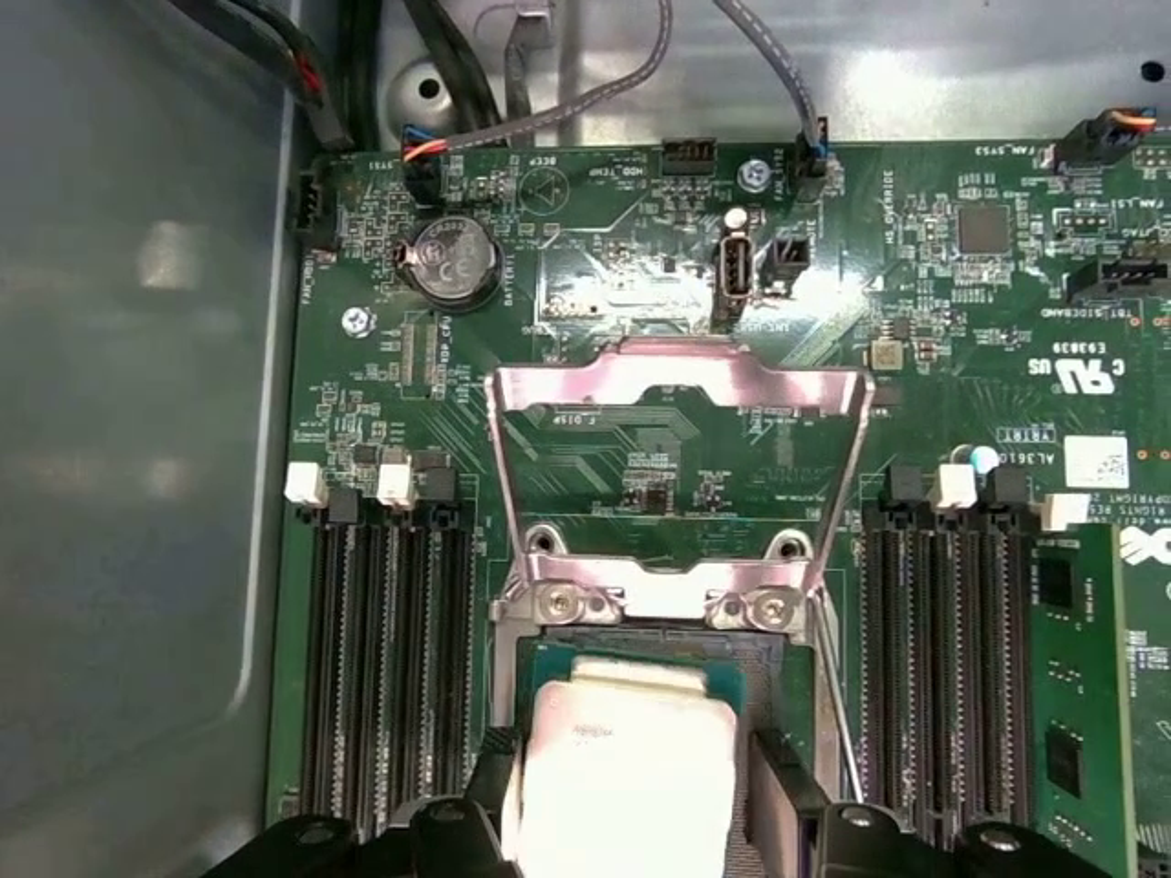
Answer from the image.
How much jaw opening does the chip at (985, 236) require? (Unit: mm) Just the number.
12
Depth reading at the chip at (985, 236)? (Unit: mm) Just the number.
165
